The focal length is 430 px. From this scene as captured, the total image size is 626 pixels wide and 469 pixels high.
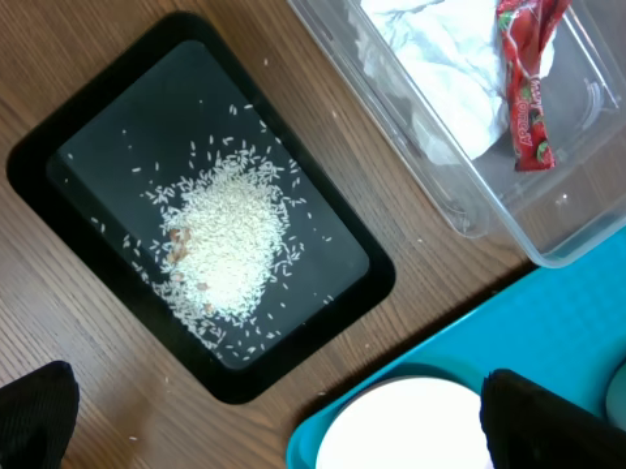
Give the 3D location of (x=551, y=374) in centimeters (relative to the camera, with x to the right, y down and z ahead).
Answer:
(23.8, 14.1, 43.9)

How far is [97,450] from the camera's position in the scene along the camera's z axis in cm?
38.6

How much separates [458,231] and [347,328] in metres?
0.135

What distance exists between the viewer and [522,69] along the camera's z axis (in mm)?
334

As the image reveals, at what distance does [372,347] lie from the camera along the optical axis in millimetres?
406

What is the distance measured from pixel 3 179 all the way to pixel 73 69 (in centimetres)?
10.6

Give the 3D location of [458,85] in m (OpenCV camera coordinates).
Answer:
(0.108, -0.111, 0.323)

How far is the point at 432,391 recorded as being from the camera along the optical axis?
0.421 m

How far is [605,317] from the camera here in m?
0.434

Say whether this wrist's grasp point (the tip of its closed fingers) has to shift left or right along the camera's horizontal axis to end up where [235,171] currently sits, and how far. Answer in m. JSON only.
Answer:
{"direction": "left", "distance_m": 0.057}

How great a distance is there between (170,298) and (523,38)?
355mm

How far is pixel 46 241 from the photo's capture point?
1.116 ft

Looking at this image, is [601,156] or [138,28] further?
[601,156]

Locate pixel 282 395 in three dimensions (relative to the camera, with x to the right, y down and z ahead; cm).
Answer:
(-3.0, 15.4, 40.3)

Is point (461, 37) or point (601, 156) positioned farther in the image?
point (601, 156)

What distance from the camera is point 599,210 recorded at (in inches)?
16.17

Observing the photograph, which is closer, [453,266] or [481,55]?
[481,55]

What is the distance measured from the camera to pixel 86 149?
1.084ft

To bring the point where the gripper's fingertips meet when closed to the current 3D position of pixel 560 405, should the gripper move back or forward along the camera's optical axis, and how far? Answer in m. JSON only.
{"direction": "back", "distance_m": 0.018}

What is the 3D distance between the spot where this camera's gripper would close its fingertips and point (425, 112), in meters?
0.254

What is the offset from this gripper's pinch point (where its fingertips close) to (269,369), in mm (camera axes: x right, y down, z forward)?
(-33, 92, 299)

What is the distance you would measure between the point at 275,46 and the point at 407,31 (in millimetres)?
101

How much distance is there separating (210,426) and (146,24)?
0.358 meters

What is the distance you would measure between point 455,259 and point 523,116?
135mm

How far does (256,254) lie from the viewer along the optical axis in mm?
369
